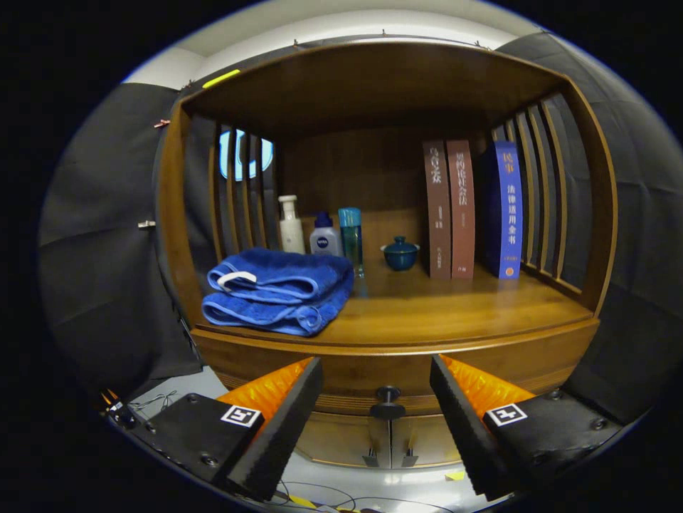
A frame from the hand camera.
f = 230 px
* **closest to lens, the spot at pixel [259, 396] or the spot at pixel [181, 222]:** The spot at pixel [259, 396].
* **distance from camera to the spot at pixel [394, 198]:** 49.8cm.
* **nearer of the spot at pixel [317, 314] and the spot at pixel [414, 214]:** The spot at pixel [317, 314].
